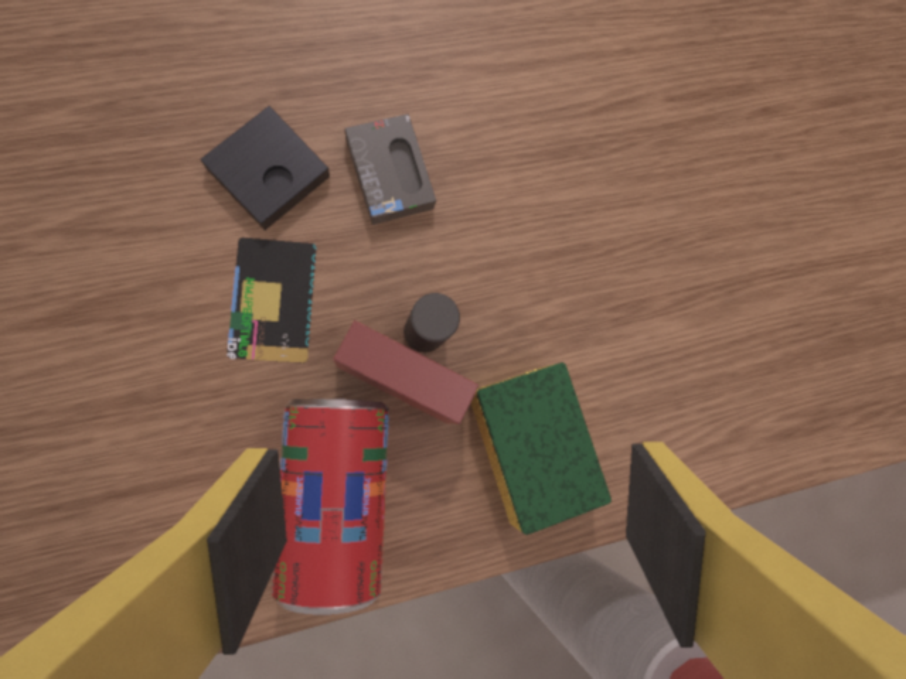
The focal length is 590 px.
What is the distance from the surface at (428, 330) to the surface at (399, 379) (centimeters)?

3.5 cm.

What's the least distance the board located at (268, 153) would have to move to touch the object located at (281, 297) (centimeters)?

0.6 cm.

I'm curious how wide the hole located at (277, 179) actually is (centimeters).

2.0 cm.

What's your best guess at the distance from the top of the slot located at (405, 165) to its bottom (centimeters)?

0.8 cm.

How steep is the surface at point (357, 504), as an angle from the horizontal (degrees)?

29 deg.

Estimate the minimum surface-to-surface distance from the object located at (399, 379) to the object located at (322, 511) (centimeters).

0.8 cm.

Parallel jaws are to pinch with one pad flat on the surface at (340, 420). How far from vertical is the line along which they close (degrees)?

6 deg.

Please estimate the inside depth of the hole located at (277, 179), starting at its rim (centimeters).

0.6 cm.

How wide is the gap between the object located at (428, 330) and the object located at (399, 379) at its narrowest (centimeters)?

0.9 cm.

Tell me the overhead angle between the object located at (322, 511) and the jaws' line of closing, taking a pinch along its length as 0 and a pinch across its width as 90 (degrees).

87 deg.

